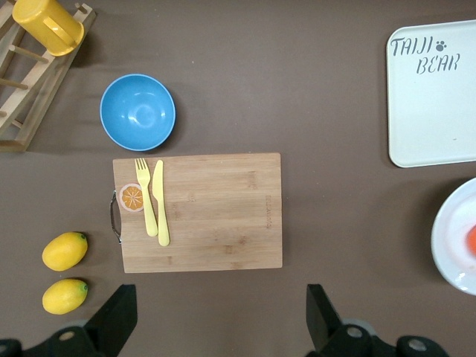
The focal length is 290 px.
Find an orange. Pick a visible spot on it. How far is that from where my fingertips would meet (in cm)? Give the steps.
Where the fingertips would meet: pixel (222, 290), depth: about 16.4 cm
Orange: pixel (131, 201), depth: about 57.0 cm
Ahead = object depth - fingertip depth = 57.0 - 16.4 = 40.6 cm
Right of the fingertips: about -20.6 cm
Down from the fingertips: about -2.4 cm
Distance = sqrt(ahead^2 + right^2 + down^2) = sqrt(40.6^2 + (-20.6)^2 + (-2.4)^2) = 45.6 cm
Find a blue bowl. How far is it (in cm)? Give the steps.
Pixel: (137, 108)
Edge pixels: (137, 74), (137, 150)
Size in pixels = 150 - 74 = 76 px
Physical size: about 13.6 cm
Distance = focal length * physical size / size in pixels = 290 * 13.6 / 76 = 51.9 cm
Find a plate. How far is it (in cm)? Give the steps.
Pixel: (455, 219)
Edge pixels: (453, 191), (453, 285)
Size in pixels = 285 - 191 = 94 px
Physical size: about 19.1 cm
Distance = focal length * physical size / size in pixels = 290 * 19.1 / 94 = 58.9 cm
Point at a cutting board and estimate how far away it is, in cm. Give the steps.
Pixel: (224, 197)
Edge pixels: (121, 216), (281, 210)
Size in pixels = sqrt((281 - 121)^2 + (216 - 210)^2) = 160 px
Physical size: about 32.2 cm
Distance = focal length * physical size / size in pixels = 290 * 32.2 / 160 = 58.4 cm
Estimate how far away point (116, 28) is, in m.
0.541
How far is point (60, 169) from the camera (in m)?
0.578
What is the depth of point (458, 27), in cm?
54.3
